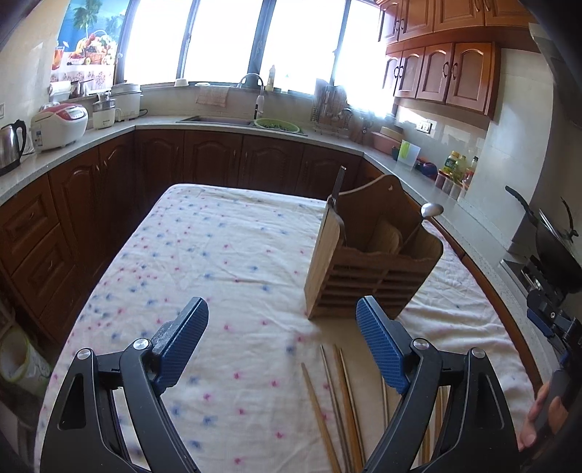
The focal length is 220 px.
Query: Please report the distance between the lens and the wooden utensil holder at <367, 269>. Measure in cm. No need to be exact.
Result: 23 cm
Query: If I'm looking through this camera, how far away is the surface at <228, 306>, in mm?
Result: 267 mm
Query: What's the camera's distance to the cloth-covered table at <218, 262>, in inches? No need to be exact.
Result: 13 in
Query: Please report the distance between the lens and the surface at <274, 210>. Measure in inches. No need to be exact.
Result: 19 in
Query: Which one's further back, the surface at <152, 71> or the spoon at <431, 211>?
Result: The surface at <152, 71>
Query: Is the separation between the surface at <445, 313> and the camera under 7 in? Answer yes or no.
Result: No
